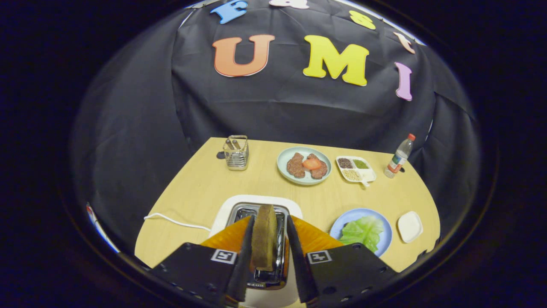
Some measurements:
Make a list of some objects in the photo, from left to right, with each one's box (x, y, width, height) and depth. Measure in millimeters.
metal wire basket: [223, 135, 26, 35]; 416 mm
light green plate: [277, 147, 55, 38]; 504 mm
brown meat patty: [287, 152, 18, 26]; 469 mm
tomato slice: [303, 158, 18, 12]; 477 mm
brown meat patty: [307, 154, 21, 25]; 445 mm
white divided tray: [336, 156, 40, 31]; 435 mm
green lettuce leaf: [339, 216, 45, 36]; 239 mm

